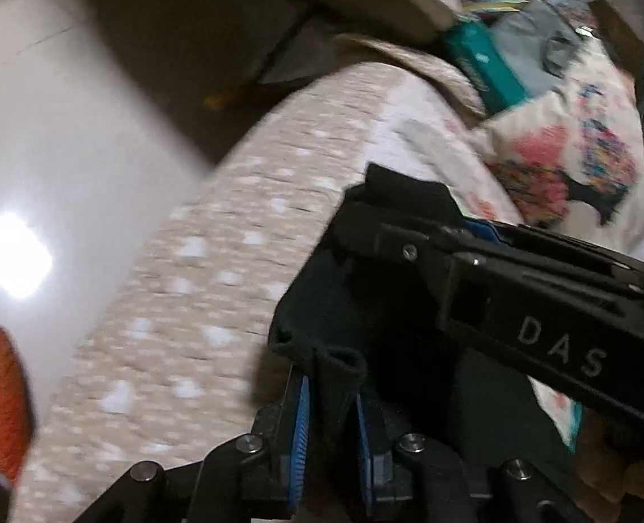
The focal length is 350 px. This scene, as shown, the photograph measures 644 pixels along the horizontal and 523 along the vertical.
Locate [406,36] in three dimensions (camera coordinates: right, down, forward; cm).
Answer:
(11.7, -32.4, 41.1)

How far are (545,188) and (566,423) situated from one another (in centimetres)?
40.0

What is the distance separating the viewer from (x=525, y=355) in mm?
58

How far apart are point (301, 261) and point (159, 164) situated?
440mm

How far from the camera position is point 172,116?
1.826ft

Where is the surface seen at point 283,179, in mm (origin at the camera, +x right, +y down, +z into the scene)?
(-27, -56, 233)

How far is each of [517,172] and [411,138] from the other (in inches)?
8.77

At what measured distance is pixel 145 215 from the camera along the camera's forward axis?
0.48 m

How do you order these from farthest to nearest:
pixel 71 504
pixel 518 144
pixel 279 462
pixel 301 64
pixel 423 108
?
pixel 301 64 > pixel 518 144 > pixel 423 108 > pixel 71 504 > pixel 279 462

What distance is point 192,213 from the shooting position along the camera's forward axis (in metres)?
0.21

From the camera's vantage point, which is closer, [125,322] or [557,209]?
[125,322]

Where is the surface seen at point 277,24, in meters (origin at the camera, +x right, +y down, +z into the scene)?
(-0.136, -0.704, 0.851)

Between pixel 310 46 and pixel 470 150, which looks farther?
pixel 310 46

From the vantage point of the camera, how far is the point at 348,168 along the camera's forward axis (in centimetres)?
25.6

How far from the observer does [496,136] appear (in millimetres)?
432

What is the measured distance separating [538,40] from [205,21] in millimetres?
800

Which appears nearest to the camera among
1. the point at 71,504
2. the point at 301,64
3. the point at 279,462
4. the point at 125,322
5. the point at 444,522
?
the point at 444,522

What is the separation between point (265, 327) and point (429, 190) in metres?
0.10

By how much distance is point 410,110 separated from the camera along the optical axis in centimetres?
35.4

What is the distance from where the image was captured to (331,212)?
8.90 inches

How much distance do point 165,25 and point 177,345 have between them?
79.2cm

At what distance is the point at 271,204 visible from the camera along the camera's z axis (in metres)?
0.22

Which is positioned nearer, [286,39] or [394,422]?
[394,422]
